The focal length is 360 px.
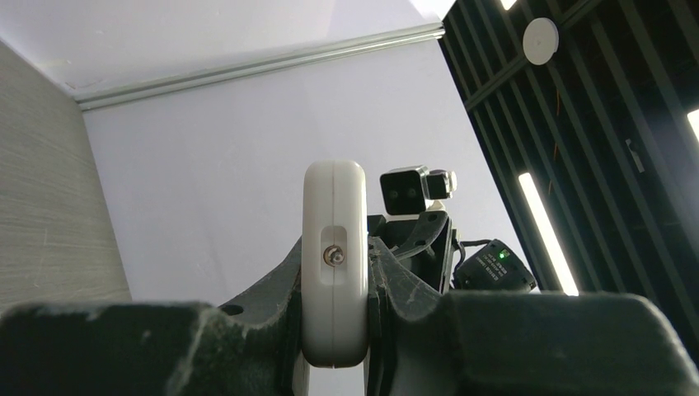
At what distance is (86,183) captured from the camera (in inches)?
26.36

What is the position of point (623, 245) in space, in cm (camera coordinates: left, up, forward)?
(-158.4, -27.0, 203.4)

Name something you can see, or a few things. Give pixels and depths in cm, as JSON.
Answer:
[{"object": "white remote", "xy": [334, 214], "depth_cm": 9.2}]

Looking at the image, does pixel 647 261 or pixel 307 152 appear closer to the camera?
pixel 307 152

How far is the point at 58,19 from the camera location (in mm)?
575

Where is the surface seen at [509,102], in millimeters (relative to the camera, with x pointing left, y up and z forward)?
(-1131, 677, 2498)

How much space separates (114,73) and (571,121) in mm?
2281

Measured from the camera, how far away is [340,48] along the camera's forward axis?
3.090ft

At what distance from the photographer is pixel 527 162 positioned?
8.005ft

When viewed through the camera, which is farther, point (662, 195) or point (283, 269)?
point (662, 195)

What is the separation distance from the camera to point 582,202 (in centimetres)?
212.2

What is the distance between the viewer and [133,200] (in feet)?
2.55

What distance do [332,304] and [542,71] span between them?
8.381ft

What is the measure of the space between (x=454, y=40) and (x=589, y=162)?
1455mm

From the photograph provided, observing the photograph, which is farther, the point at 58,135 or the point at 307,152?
the point at 307,152

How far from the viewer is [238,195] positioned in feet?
2.73

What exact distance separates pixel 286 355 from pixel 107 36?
78.5 centimetres

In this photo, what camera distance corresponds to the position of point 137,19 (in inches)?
24.88
